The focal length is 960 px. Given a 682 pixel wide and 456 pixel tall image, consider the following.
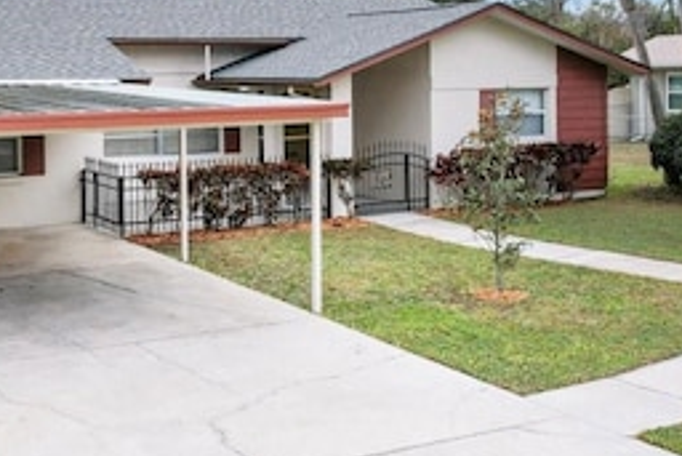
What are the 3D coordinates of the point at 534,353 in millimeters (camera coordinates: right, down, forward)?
(1561, 1001, 8435)

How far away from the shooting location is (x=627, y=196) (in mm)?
19090

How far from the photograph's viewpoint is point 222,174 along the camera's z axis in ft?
48.4

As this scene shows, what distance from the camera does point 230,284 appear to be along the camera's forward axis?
11.1 meters

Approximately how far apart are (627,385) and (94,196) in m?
9.63

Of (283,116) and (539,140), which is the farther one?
(539,140)

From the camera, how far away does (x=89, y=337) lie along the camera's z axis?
866 centimetres

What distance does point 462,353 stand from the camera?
8352 millimetres

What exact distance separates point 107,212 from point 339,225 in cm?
368

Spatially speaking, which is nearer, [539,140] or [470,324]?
[470,324]

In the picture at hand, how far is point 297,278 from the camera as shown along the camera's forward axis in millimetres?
11311

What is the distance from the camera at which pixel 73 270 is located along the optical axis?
1158 cm

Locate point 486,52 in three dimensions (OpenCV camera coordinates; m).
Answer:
(2.55, -3.17, 17.35)

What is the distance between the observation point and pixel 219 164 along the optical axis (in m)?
16.0

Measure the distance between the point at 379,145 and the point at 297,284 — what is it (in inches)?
307

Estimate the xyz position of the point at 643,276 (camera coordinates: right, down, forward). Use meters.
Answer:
(3.42, 0.50, 11.76)

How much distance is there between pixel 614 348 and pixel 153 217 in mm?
7976

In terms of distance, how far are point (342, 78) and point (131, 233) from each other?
4261 mm

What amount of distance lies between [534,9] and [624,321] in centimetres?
3354

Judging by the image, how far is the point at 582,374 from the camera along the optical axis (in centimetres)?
791
